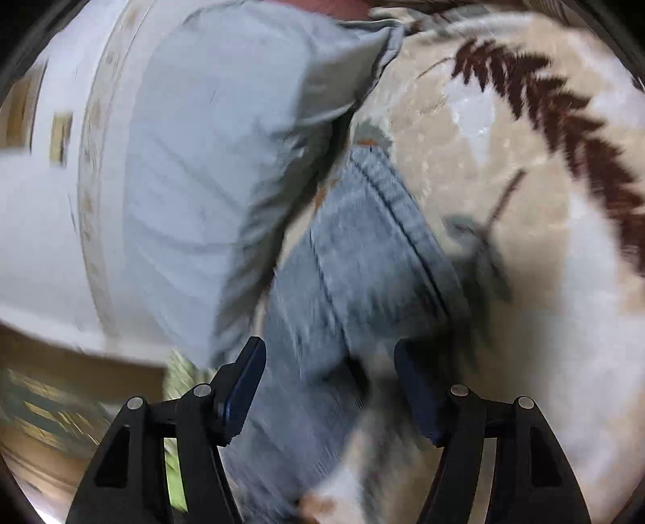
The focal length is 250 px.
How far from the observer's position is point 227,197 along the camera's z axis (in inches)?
9.40

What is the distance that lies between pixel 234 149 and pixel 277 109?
60mm

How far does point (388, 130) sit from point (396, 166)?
0.129 ft

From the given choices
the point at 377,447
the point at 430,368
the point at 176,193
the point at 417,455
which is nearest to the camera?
the point at 430,368

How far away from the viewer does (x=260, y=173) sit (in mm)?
217

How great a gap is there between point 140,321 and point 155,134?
38.83 inches

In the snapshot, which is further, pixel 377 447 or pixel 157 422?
pixel 377 447

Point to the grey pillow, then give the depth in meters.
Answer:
(209, 161), 0.226 meters

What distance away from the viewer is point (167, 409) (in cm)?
6.5

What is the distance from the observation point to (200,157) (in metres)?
0.23

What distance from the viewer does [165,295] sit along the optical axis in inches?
14.25

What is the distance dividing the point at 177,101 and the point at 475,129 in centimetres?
32.1

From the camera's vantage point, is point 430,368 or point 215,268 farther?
point 215,268

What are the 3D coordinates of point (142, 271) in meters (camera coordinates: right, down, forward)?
(-0.350, -0.010, 0.380)

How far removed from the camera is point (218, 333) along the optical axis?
14.26 inches

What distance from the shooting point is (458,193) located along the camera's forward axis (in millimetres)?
117

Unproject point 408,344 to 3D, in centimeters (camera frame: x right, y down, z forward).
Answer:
(3.4, 2.9, 9.7)

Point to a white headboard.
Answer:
(40, 222)

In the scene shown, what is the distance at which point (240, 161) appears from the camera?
215 millimetres
